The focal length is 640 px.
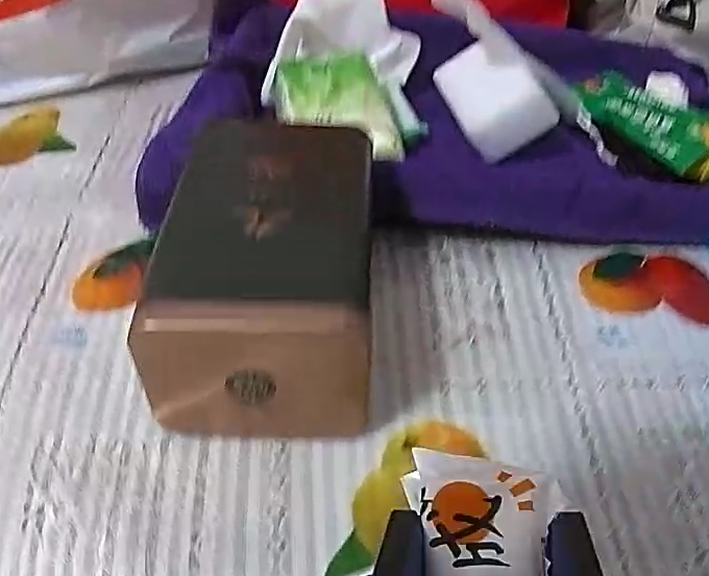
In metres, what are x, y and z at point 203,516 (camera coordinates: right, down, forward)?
(-0.056, 0.078, 0.213)

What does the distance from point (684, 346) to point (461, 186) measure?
13.2 centimetres

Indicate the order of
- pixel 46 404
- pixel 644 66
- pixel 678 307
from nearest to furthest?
1. pixel 46 404
2. pixel 678 307
3. pixel 644 66

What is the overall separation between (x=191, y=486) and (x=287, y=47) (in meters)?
0.241

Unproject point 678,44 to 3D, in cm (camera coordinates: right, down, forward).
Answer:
(24.8, -20.6, 44.3)

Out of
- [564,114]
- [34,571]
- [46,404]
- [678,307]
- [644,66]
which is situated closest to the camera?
[34,571]

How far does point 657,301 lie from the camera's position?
29.6cm

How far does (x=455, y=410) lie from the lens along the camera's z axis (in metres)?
0.248

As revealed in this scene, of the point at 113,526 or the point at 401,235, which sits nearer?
the point at 113,526

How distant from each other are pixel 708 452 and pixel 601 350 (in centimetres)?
6.7

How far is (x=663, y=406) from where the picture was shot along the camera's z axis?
0.823 ft

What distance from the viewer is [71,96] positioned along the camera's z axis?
410 mm

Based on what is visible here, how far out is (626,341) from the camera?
277 millimetres

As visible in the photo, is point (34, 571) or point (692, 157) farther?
point (692, 157)

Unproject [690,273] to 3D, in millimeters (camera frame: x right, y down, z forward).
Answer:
(179, -11, 312)

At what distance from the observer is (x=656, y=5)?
0.439 metres

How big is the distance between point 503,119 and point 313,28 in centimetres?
11.9

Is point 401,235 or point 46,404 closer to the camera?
point 46,404

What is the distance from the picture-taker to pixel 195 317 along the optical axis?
196mm

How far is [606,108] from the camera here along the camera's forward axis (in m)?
0.375

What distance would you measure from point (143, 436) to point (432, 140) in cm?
23.2

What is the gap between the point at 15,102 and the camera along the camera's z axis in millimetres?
410

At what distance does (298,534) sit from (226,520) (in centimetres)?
2.6
